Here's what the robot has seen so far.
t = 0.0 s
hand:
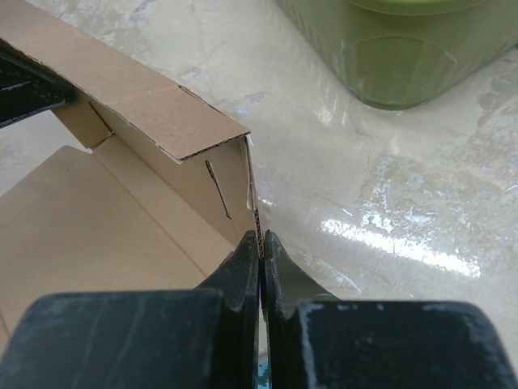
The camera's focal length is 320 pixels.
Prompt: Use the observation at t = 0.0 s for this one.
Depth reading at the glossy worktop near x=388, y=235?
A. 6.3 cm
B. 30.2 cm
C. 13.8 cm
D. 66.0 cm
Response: B.

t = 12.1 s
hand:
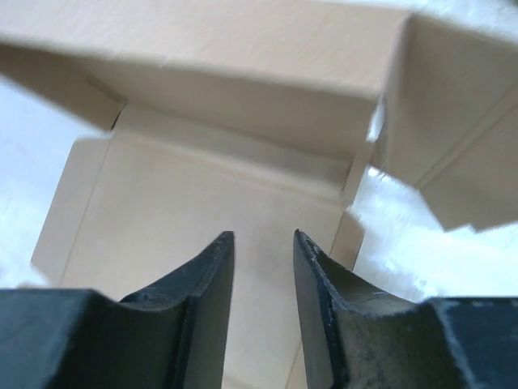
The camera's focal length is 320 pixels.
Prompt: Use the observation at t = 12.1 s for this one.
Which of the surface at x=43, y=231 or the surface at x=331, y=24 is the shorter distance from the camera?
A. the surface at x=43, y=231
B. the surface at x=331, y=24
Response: B.

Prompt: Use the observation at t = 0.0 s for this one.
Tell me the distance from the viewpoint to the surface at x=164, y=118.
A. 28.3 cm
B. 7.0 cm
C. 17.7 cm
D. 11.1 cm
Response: D.

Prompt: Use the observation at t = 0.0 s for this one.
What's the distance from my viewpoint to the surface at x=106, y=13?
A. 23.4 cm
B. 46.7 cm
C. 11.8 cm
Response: B.

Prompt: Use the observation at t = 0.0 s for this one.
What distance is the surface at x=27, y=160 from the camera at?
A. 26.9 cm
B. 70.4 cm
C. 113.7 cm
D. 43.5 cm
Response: D.

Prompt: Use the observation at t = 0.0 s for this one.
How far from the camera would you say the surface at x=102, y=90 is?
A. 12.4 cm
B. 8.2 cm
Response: A.

